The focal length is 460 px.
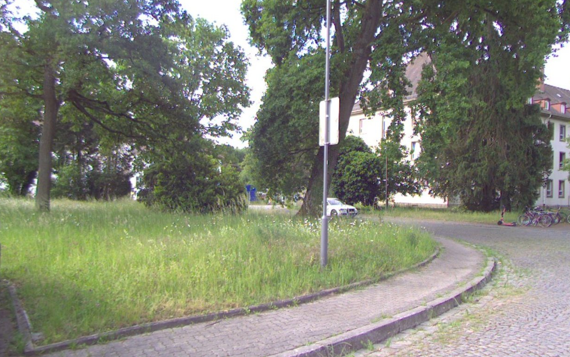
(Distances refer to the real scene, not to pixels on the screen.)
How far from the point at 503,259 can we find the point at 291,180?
1206 cm

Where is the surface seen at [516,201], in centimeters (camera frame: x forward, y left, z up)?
(3351, -1655, -158)

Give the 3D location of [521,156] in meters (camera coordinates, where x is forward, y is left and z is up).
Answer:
(33.58, -16.93, 1.49)

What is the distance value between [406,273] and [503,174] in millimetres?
27745

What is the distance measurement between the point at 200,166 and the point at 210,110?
13.2 meters

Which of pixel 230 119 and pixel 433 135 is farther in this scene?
pixel 230 119

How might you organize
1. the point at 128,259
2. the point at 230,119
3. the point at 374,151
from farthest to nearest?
the point at 230,119 > the point at 374,151 > the point at 128,259

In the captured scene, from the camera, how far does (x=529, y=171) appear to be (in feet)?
110

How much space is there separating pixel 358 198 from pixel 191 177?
18.5 metres

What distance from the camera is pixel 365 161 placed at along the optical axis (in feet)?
131

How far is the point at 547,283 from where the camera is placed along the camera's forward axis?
26.9 feet

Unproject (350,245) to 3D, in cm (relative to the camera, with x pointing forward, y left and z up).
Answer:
(895, -126, -126)

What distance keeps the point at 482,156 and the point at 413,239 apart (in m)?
24.5

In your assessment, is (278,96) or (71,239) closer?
(71,239)

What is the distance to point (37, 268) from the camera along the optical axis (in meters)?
6.85

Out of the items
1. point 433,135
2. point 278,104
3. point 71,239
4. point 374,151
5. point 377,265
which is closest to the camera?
point 377,265

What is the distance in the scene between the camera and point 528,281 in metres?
8.38

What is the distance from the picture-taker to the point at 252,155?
2236 cm

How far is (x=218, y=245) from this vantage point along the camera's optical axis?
752 centimetres

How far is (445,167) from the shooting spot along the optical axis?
36.4m

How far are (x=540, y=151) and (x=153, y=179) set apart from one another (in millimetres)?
27545

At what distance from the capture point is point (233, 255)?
7.04 metres

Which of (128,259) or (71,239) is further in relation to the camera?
(71,239)
